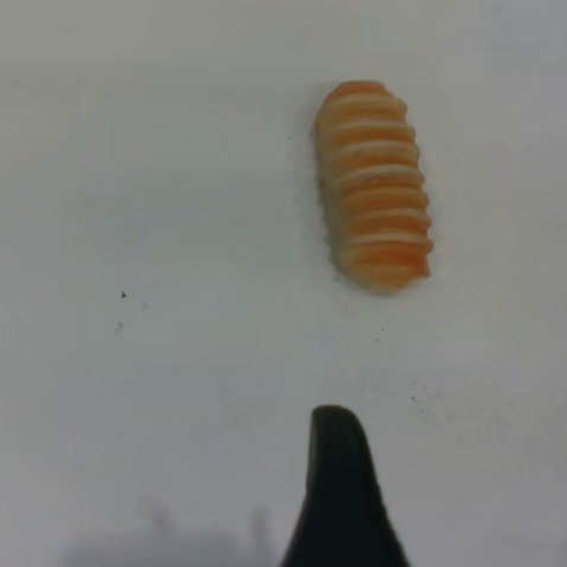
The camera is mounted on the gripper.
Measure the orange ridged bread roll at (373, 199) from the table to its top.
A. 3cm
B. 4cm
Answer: B.
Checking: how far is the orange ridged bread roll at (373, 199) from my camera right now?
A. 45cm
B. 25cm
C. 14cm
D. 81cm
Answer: A.
